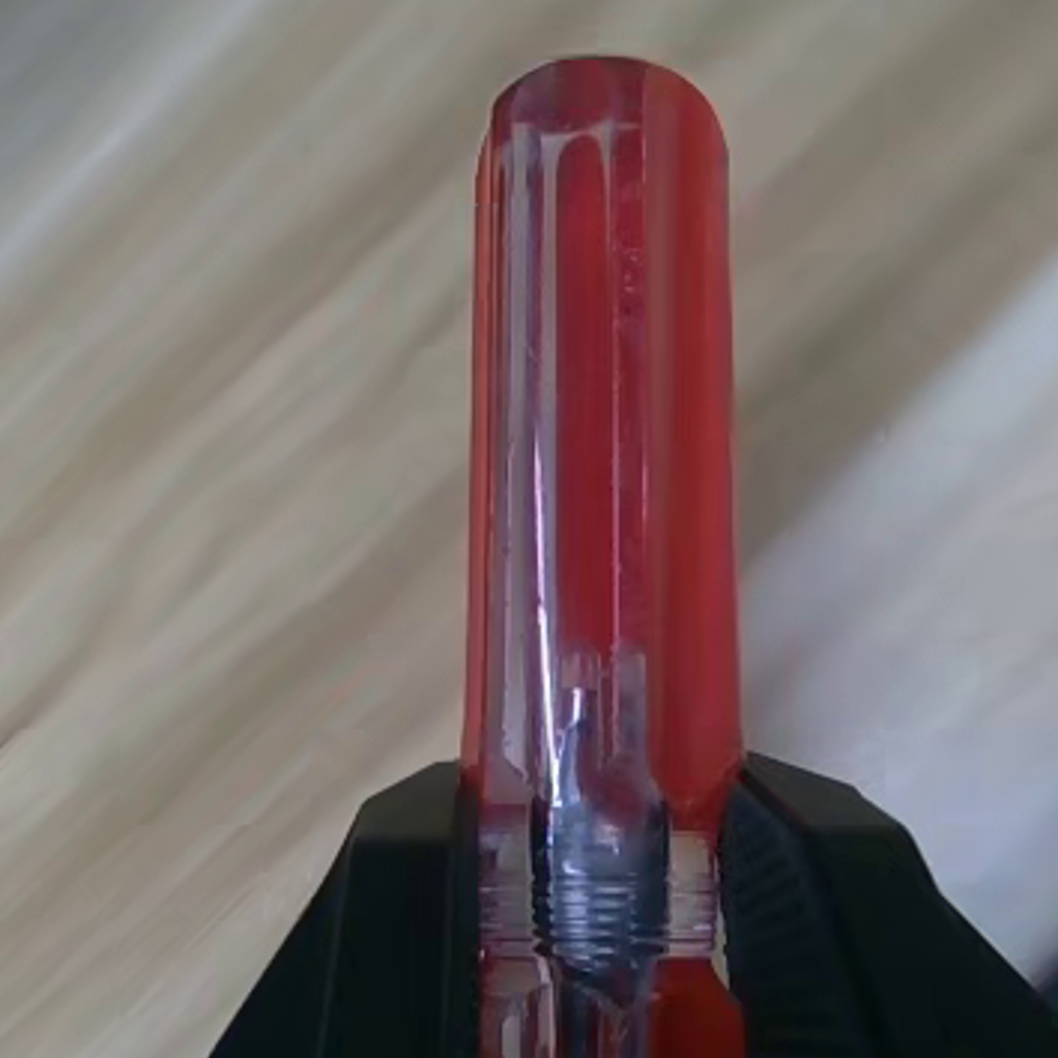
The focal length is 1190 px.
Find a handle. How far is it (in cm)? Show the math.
Position in the image: (602, 476)
Edges: (470, 584), (733, 584)
Size in the image = 733 - 470 = 263 px
True size ≈ 2.3 cm
Depth = focal length · true size / size in the image = 1190 · 2.3 / 263 = 10.4 cm
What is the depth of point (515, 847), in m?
0.097
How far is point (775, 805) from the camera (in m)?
0.089
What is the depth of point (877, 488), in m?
0.146
